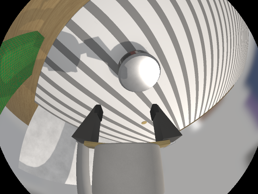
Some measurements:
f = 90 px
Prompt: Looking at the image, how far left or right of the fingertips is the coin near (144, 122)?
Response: right 6.9 cm

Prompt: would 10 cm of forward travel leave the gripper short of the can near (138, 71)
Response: no

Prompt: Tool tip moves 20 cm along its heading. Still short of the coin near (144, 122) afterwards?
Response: no

